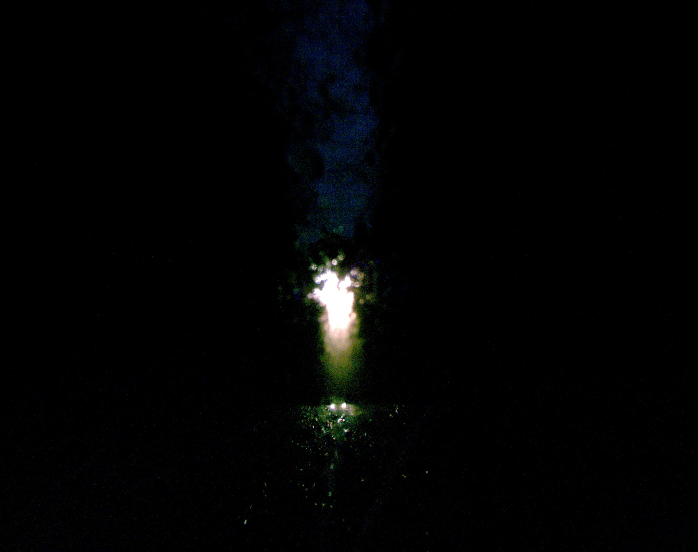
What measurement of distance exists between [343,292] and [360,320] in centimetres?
1777

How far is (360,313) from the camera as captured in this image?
10.9m

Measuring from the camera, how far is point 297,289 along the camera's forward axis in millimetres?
16847

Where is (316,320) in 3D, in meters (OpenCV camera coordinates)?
(-1.31, 1.63, 9.59)

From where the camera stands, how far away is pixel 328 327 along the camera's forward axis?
27.2 feet

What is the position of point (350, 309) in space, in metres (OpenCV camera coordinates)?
(-0.01, 1.51, 11.99)

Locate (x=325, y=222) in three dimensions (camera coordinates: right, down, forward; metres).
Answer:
(-1.78, -4.10, 17.88)

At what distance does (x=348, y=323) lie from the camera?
28.7ft

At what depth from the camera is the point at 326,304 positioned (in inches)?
601

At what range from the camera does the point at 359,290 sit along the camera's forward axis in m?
26.3

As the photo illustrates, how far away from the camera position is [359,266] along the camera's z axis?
74712mm

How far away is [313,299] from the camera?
17.8 meters

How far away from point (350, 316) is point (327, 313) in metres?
1.70

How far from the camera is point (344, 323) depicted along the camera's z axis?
8735mm
